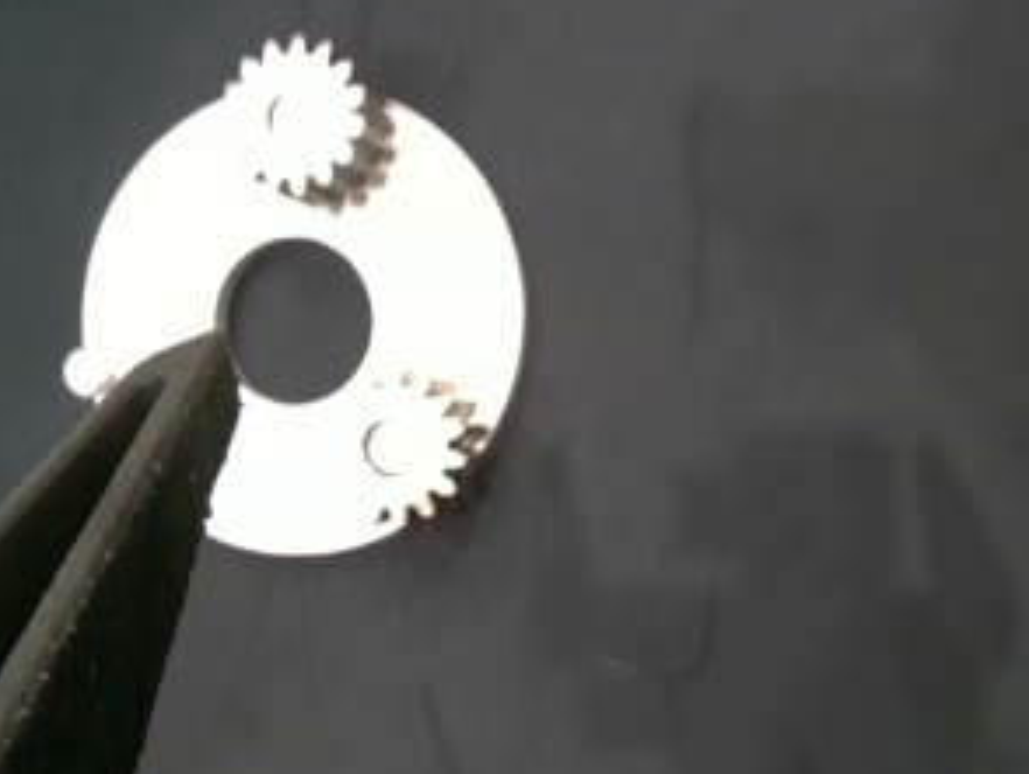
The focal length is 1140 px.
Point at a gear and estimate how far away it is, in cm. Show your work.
Position in the image: (309, 113)
Edges: (255, 60), (363, 193)
Size in the image = sqrt((363 - 255)^2 + (193 - 60)^2) = 171 px
Physical size: about 4.5 cm
Distance = focal length * physical size / size in the image = 1140 * 4.5 / 171 = 30.0 cm
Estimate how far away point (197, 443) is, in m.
0.114
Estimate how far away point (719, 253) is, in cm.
31.8
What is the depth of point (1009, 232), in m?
0.302
